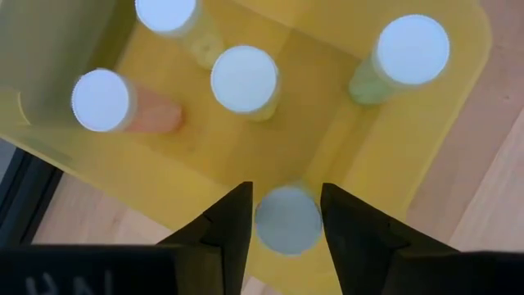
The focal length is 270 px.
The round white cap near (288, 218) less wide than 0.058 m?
yes
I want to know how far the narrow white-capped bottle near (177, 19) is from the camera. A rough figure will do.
10 cm
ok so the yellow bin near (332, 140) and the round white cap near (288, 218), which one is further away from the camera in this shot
the yellow bin
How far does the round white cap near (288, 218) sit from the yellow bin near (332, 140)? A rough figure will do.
8 cm
